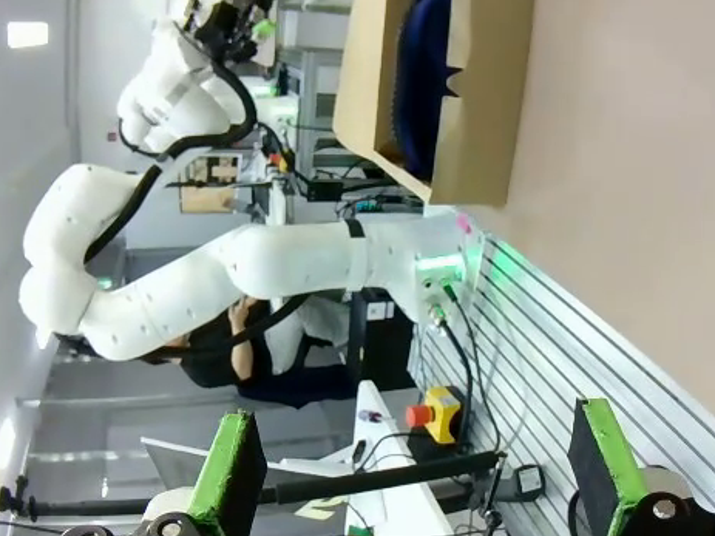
Guess how far the navy pouch located at (422, 51) is from the lens. Report lengths in m.
Approx. 0.542 metres
At what distance from the camera does the spot at (14, 201) appear, in m?
Approx. 3.536 metres
In terms of depth, which comes first from the camera: the spot at (47, 427) or the spot at (493, 59)?
The spot at (493, 59)
Estimate depth: the spot at (462, 479). Report lengths in m.
Approx. 0.946 metres
How far away from the viewer does the spot at (419, 261) sit, in m?
Approx. 0.904 metres
At what distance from the camera does the spot at (629, 54) appear, in m?
Approx. 0.368 metres
Distance of the spot at (565, 115) from the lens, in m?
Approx. 0.451 metres
Could you work out the distance between the spot at (493, 59) and the navy pouch located at (422, 51), in m?
Approx. 0.084 metres
